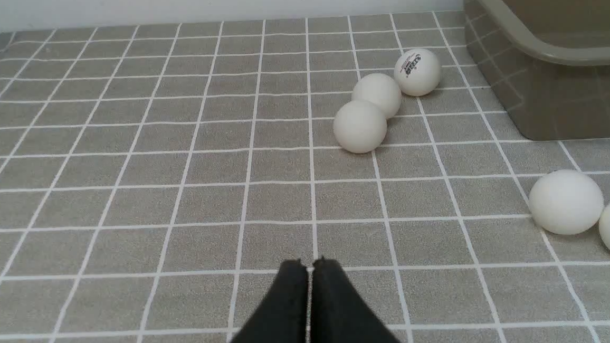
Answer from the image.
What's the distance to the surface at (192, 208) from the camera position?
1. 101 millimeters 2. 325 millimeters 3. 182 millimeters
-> 2. 325 millimeters
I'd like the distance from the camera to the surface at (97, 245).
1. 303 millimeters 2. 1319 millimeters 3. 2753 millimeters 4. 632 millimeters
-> 1. 303 millimeters
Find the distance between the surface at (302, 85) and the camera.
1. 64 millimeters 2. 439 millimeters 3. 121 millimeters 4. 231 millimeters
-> 2. 439 millimeters
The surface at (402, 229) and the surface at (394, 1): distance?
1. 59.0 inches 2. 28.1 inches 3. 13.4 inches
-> 3. 13.4 inches
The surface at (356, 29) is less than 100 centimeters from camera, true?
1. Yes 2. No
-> 1. Yes
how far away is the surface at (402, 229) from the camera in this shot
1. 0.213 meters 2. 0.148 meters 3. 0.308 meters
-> 3. 0.308 meters
